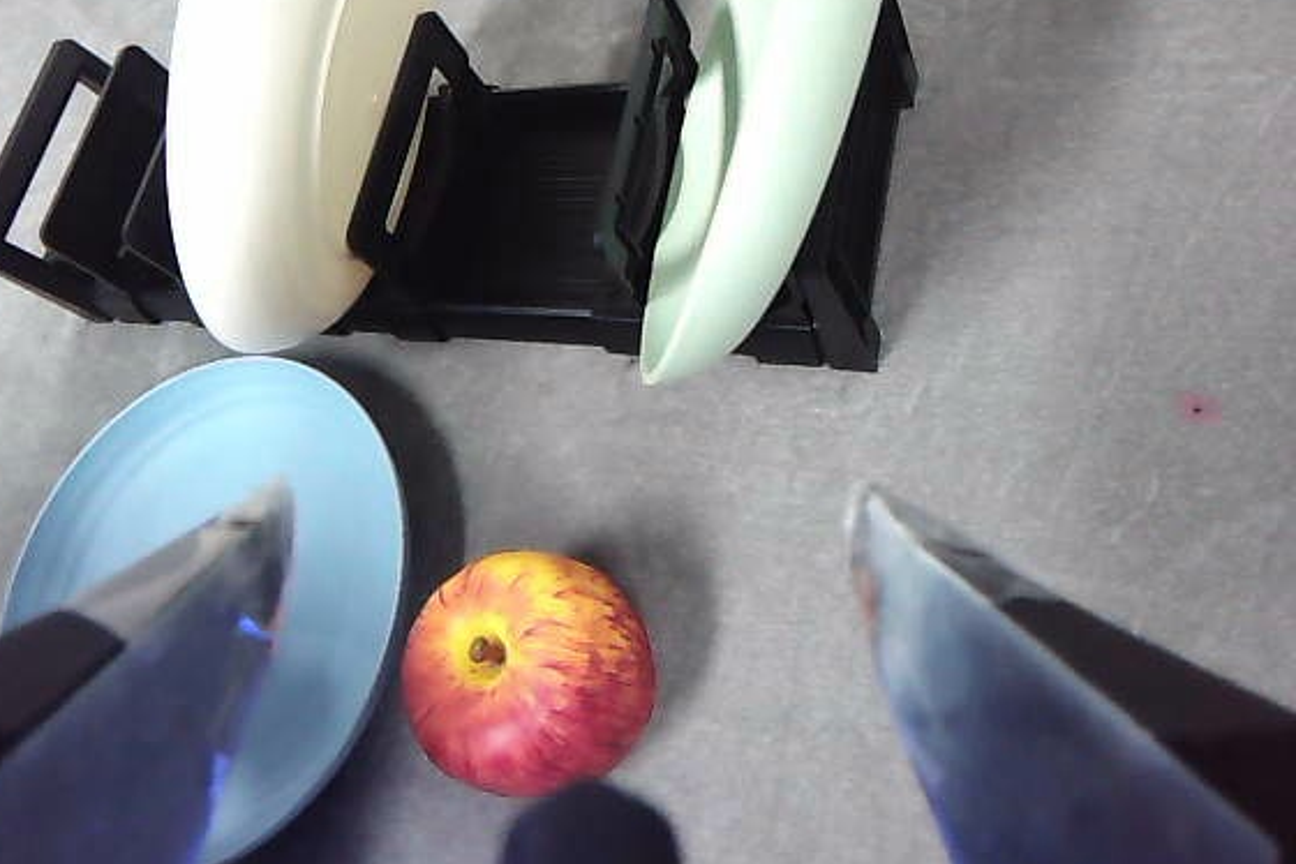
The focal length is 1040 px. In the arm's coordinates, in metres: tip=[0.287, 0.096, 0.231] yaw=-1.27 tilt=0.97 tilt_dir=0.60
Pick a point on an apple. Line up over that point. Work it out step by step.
Apple: pixel (527, 671)
Going straight down, the gripper lands at: (859, 758)
Gap right in the picture ≈ -0.079 m
Gap up in the picture ≈ 0.017 m
Picture right, in the arm's axes = (cos(yaw), sin(yaw)) = (cos(-1.27), sin(-1.27)) = (0.296, -0.955)
Picture up, in the arm's axes = (-sin(yaw), cos(yaw)) = (0.955, 0.296)
Move = gap right × picture right + gap up × picture up = -0.079 × (0.296, -0.955) + 0.017 × (0.955, 0.296) = (-0.007, 0.080) m
Goal = tip + move = (0.287, 0.096) + (-0.007, 0.080) = (0.280, 0.176) m
Length of the move = √((-0.007)² + 0.080²) = 0.080 m
Lined up before moving (within 0.02 m)? 0.080 ≥ 0.02, so no
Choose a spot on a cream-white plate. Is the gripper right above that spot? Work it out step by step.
Cream-white plate: pixel (294, 63)
Going straight down, the gripper lands at: (859, 758)
Gap right in the picture ≈ -0.114 m
Gap up in the picture ≈ 0.170 m
Picture right, in the arm's axes = (cos(yaw), sin(yaw)) = (cos(-1.27), sin(-1.27)) = (0.296, -0.955)
Picture up, in the arm's axes = (-sin(yaw), cos(yaw)) = (0.955, 0.296)
Move = gap right × picture right + gap up × picture up = -0.114 × (0.296, -0.955) + 0.170 × (0.955, 0.296) = (0.129, 0.159) m
Goal = tip + move = (0.287, 0.096) + (0.129, 0.159) = (0.416, 0.255) m
Length of the move = √(0.129² + 0.159²) = 0.205 m
Lined up (within 0.02 m)? 0.205 ≥ 0.02, so no
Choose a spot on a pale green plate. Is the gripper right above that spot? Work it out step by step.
Pale green plate: pixel (786, 40)
Going straight down, the gripper lands at: (859, 758)
Gap right in the picture ≈ 0.028 m (measured parallel to the ground, though from here the point appears left of the landing spot)
Gap up in the picture ≈ 0.112 m
Picture right, in the arm's axes = (cos(yaw), sin(yaw)) = (cos(-1.27), sin(-1.27)) = (0.296, -0.955)
Picture up, in the arm's axes = (-sin(yaw), cos(yaw)) = (0.955, 0.296)
Move = gap right × picture right + gap up × picture up = 0.028 × (0.296, -0.955) + 0.112 × (0.955, 0.296) = (0.115, 0.006) m
Goal = tip + move = (0.287, 0.096) + (0.115, 0.006) = (0.402, 0.102) m
Length of the move = √(0.115² + 0.006²) = 0.115 m
Lined up (within 0.02 m)? 0.115 ≥ 0.02, so no
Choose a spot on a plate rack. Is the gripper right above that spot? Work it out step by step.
Plate rack: pixel (511, 202)
Going straight down, the gripper lands at: (859, 758)
Gap right in the picture ≈ -0.116 m
Gap up in the picture ≈ 0.223 m
Picture right, in the arm's axes = (cos(yaw), sin(yaw)) = (cos(-1.27), sin(-1.27)) = (0.296, -0.955)
Picture up, in the arm's axes = (-sin(yaw), cos(yaw)) = (0.955, 0.296)
Move = gap right × picture right + gap up × picture up = -0.116 × (0.296, -0.955) + 0.223 × (0.955, 0.296) = (0.179, 0.177) m
Goal = tip + move = (0.287, 0.096) + (0.179, 0.177) = (0.466, 0.273) m
Length of the move = √(0.179² + 0.177²) = 0.252 m
Lined up (within 0.02 m)? 0.252 ≥ 0.02, so no
